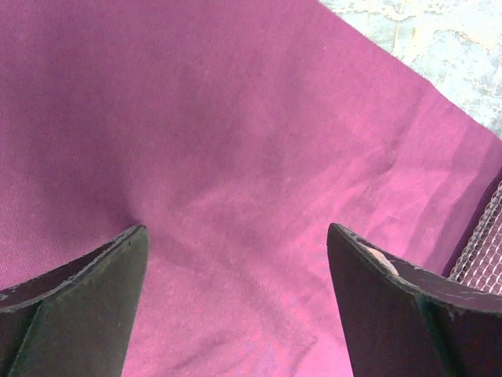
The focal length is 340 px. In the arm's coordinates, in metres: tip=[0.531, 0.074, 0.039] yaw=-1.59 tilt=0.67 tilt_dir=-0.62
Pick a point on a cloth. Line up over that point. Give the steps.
Cloth: at (215, 121)
Spot straight below the gripper: (215, 211)
Error right in the picture ≈ 0.000 m
Error up in the picture ≈ 0.045 m
Picture right, in the arm's axes = (cos(yaw), sin(yaw)) = (cos(-1.59), sin(-1.59)) = (-0.019, -1.000)
Picture up, in the arm's axes = (-sin(yaw), cos(yaw)) = (1.000, -0.019)
Move = error right × picture right + error up × picture up = 0.000 × (-0.019, -1.000) + 0.045 × (1.000, -0.019) = (0.045, -0.001) m
Goal = tip + move = (0.531, 0.074) + (0.045, -0.001) = (0.576, 0.073) m
Length of the move = √(0.045² + (-0.001)²) = 0.045 m
Lined up before the move (within 0.02 m)? 0.045 ≥ 0.02, so no
